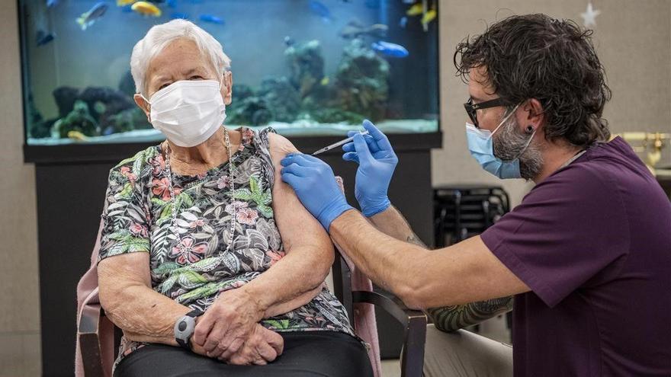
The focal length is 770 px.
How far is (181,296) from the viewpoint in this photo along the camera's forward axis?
181 centimetres

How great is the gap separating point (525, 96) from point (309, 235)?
624mm

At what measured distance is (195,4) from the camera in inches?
147

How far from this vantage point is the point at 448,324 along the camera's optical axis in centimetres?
205

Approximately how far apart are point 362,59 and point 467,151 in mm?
1063

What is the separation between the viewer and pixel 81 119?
3.56 metres

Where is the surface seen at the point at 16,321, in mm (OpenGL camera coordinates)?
(-1748, -727, -4191)

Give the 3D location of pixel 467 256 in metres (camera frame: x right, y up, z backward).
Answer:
(0.26, -0.14, -1.53)

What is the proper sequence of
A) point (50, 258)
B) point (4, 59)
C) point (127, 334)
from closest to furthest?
point (127, 334), point (50, 258), point (4, 59)

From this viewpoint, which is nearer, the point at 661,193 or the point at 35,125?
the point at 661,193

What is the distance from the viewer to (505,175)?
70.0 inches

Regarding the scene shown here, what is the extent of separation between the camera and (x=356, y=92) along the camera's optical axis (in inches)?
148

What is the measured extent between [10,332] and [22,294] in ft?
0.73

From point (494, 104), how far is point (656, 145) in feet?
9.21

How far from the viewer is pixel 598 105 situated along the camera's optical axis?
163 centimetres

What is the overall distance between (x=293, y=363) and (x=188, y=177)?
23.0 inches

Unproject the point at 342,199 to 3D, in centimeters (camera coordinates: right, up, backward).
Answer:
(2, -3, -190)

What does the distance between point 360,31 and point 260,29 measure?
1.61ft

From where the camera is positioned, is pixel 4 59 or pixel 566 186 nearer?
pixel 566 186

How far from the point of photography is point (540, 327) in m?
1.58

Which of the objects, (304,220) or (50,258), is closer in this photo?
(304,220)

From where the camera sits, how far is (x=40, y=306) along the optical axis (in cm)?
342

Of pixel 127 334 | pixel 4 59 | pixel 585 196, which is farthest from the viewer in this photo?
pixel 4 59
